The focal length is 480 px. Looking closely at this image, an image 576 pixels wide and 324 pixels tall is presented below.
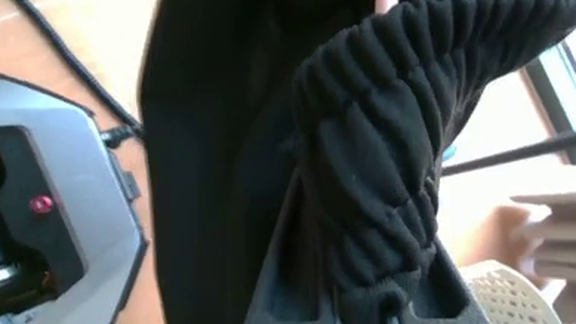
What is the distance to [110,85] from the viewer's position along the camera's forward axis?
1072 mm

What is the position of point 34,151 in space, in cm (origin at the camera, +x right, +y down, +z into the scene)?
(-40.6, -1.6, 78.9)

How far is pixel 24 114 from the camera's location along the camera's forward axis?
2.603 feet

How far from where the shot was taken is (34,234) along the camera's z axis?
0.789m

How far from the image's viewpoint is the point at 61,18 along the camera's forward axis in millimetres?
1067

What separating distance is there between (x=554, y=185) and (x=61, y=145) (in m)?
1.079

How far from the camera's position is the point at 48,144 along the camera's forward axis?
0.795 meters

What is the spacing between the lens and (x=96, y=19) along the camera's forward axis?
1.079 m

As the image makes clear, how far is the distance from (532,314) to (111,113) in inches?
39.36

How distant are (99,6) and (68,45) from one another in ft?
0.356

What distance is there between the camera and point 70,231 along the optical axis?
0.785 m

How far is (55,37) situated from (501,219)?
1101 millimetres

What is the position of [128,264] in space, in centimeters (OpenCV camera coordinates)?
(-26.3, 16.9, 79.3)

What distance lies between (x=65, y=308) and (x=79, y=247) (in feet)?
0.318

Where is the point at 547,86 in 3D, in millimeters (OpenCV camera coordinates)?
(653, -190, 1183)

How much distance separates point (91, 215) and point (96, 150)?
0.356 feet

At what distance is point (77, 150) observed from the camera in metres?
0.804

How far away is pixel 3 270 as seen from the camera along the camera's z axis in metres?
0.794
